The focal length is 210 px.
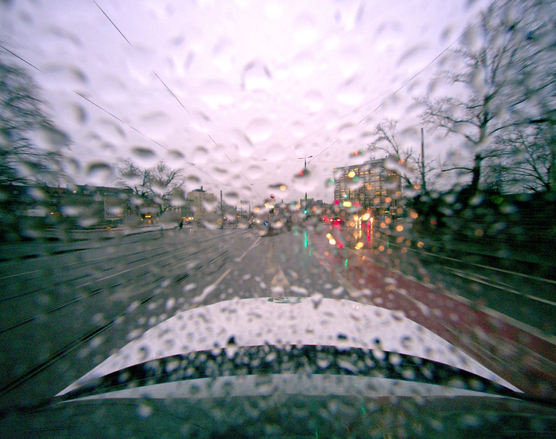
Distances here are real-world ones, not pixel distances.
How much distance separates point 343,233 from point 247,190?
28100 mm

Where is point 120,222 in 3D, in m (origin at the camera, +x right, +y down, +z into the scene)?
(-19.16, 0.50, 24.66)

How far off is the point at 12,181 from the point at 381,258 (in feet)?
119

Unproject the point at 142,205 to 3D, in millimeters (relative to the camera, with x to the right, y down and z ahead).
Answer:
(-38108, -3409, 57035)

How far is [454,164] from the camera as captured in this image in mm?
23214

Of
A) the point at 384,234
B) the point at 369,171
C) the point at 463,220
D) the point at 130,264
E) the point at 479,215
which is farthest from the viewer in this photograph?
the point at 369,171

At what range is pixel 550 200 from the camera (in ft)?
28.3

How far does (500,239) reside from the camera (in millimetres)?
10804

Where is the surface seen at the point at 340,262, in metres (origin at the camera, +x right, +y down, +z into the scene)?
(2.12, 1.57, 7.47)

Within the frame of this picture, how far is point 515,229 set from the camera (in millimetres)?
10051

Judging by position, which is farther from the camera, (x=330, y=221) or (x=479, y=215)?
(x=330, y=221)

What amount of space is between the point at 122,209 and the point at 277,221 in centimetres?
1927

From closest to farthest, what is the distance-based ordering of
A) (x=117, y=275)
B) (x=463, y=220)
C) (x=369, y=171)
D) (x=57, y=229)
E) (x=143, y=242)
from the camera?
(x=117, y=275)
(x=463, y=220)
(x=143, y=242)
(x=57, y=229)
(x=369, y=171)

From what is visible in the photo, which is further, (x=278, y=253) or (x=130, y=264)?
(x=278, y=253)

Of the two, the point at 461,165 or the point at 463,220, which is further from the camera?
the point at 461,165

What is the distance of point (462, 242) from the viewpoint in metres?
11.7

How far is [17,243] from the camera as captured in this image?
20.0 m

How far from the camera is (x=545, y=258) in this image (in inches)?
281

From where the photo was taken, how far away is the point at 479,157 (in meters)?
22.8

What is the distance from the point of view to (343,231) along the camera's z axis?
44560 mm

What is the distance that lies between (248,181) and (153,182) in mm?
43759

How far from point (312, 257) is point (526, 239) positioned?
1018 centimetres

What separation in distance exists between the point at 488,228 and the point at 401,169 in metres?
17.6
